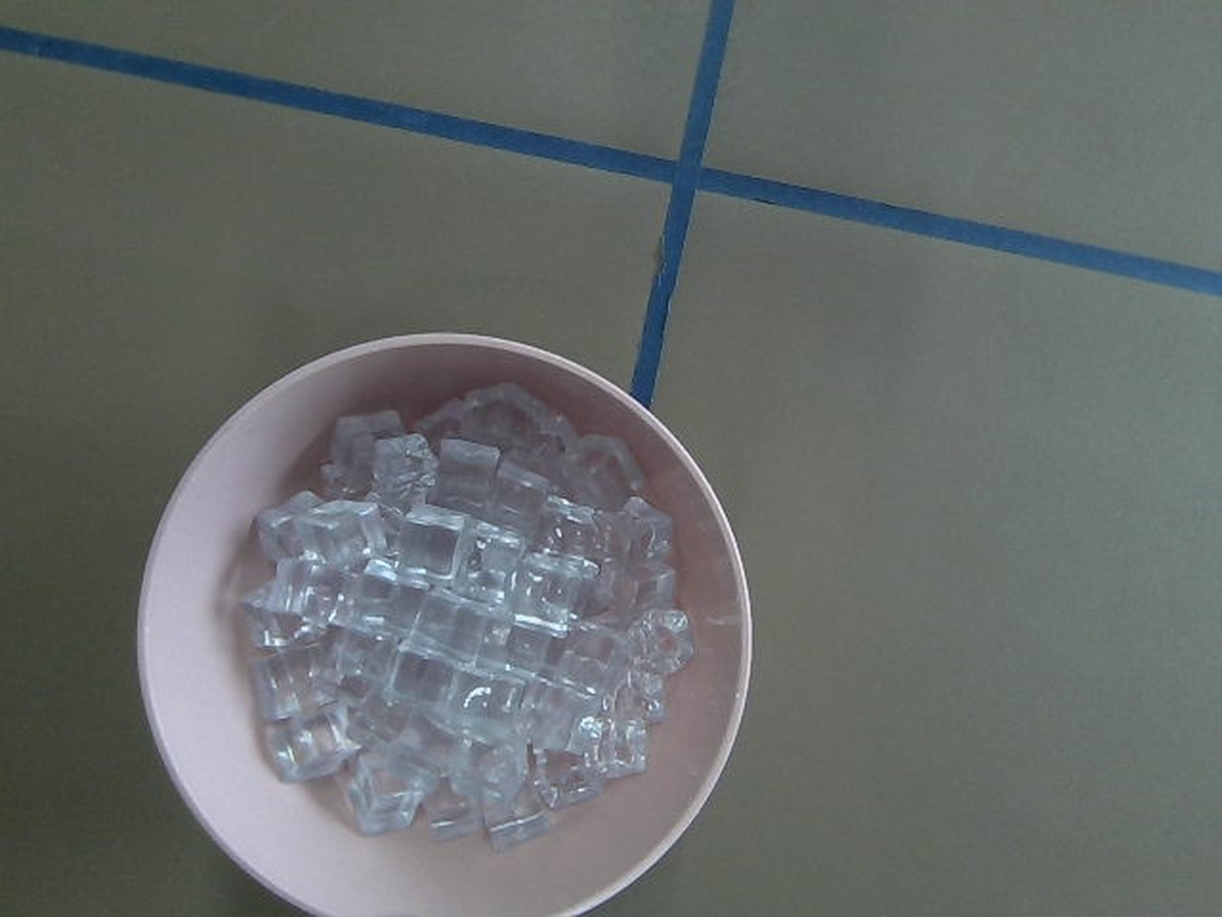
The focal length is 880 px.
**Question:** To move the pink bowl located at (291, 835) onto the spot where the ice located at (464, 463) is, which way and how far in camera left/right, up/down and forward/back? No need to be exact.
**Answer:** right: 2 in, up: 5 in, forward: 1 in

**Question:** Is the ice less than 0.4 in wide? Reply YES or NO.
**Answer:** NO

